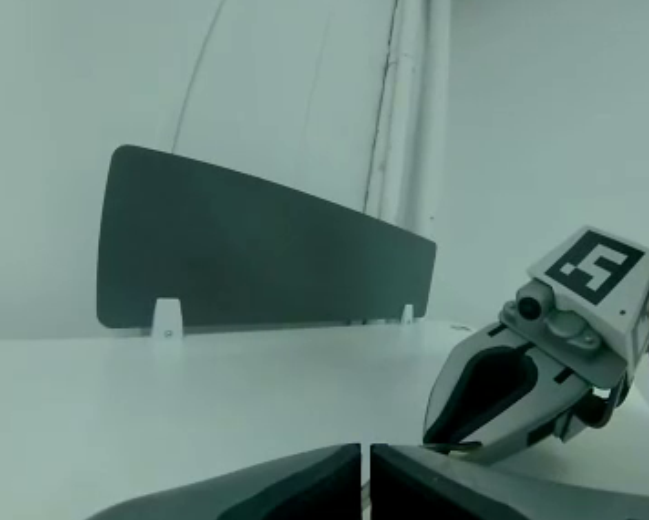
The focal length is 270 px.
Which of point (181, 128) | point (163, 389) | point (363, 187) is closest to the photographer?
point (163, 389)

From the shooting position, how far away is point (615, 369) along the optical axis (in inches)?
4.11

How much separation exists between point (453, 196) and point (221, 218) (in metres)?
0.824

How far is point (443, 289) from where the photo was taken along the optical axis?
3.011ft

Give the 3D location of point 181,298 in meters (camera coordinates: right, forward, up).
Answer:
(-0.210, 0.387, -0.050)

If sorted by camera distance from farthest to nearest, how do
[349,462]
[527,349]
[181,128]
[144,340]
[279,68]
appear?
[279,68] → [181,128] → [144,340] → [527,349] → [349,462]

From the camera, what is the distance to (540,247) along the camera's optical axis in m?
0.764

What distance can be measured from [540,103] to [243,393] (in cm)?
127.3

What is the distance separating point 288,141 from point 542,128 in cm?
89.0

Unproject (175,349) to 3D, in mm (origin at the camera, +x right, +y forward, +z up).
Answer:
(-203, 342, -113)

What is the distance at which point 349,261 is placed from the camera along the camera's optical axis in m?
0.604

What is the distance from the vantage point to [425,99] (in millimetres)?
950

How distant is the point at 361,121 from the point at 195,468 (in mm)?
874

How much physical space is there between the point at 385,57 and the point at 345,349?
0.959 meters

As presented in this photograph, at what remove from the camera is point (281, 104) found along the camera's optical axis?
625 millimetres

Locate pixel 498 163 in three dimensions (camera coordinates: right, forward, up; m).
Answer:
(0.604, 0.867, 0.370)

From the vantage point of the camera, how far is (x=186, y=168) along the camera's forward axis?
38.7cm

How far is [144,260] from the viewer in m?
0.355

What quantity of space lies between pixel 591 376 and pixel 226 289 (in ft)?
1.484

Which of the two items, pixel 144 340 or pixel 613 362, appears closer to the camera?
pixel 613 362

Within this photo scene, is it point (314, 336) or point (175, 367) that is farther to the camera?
point (314, 336)

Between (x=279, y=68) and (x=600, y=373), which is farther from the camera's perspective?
(x=279, y=68)

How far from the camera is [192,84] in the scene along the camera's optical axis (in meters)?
0.493
